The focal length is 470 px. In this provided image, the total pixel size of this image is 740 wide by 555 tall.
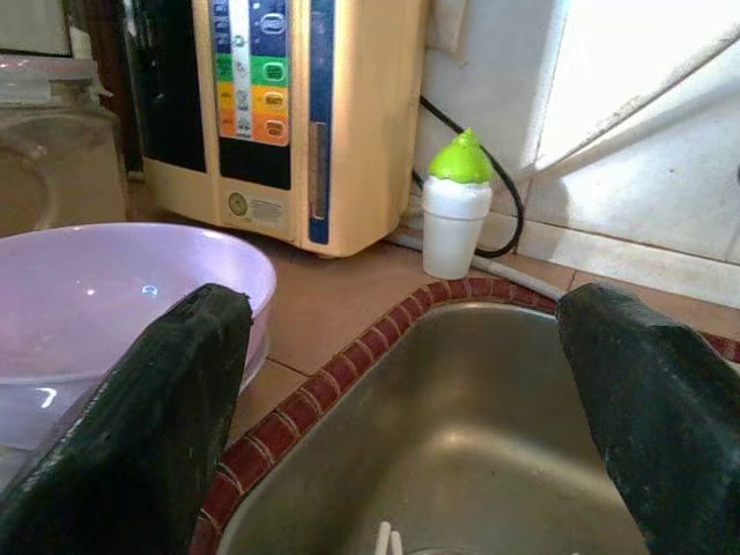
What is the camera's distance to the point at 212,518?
177 mm

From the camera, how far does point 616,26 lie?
1.175 feet

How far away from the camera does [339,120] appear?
314mm

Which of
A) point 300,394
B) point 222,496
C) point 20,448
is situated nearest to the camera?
point 20,448

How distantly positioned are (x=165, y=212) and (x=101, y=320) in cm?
22.6

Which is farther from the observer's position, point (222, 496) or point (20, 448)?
point (222, 496)

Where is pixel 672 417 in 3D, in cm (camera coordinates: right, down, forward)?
(4.3, 2.1, 6.5)

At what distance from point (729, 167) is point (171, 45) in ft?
1.445

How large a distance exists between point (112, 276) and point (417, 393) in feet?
0.732

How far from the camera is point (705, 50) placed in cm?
33.5

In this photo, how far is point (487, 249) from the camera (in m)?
0.443

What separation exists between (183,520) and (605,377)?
0.241 feet

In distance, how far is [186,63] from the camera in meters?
0.355

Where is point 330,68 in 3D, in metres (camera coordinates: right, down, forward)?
(-0.026, -0.133, 0.303)

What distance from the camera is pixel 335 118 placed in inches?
12.34

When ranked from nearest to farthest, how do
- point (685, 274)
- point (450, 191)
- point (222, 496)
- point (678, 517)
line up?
point (678, 517) < point (222, 496) < point (450, 191) < point (685, 274)

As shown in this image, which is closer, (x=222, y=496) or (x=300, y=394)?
(x=222, y=496)

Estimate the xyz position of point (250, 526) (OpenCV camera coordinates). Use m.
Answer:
(-0.050, 0.106, 0.191)

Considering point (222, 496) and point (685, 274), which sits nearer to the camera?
point (222, 496)

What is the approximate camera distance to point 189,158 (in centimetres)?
38.5

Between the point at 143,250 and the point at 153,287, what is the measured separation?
0.024 metres

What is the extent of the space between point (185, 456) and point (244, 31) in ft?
1.073

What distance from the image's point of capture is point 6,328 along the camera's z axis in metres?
0.211
